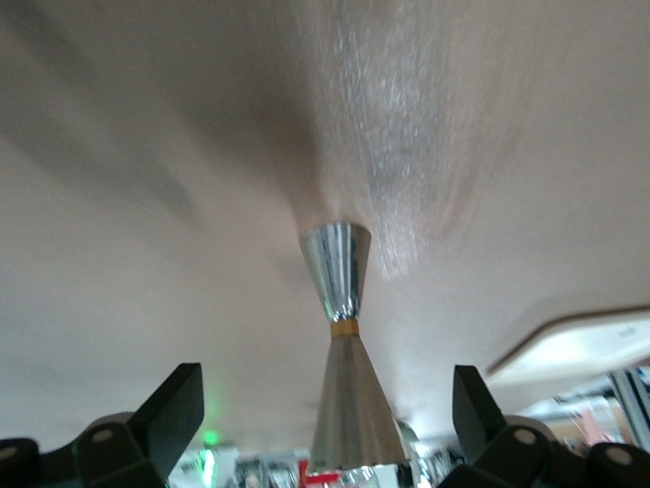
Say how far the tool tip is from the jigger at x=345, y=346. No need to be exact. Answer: approx. 4 centimetres
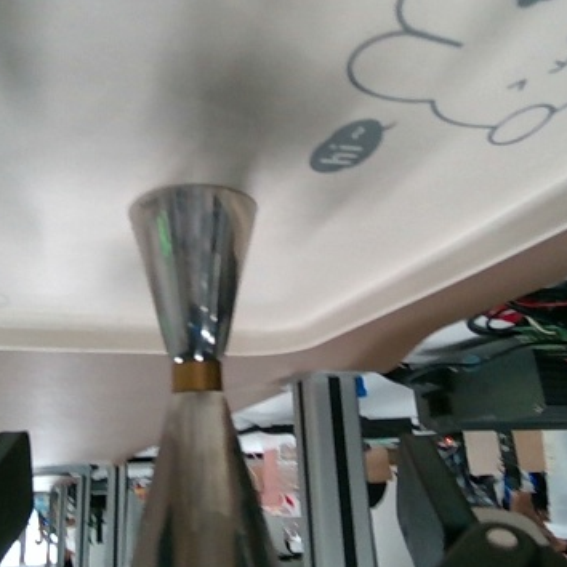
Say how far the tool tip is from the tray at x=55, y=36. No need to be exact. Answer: approx. 11 centimetres
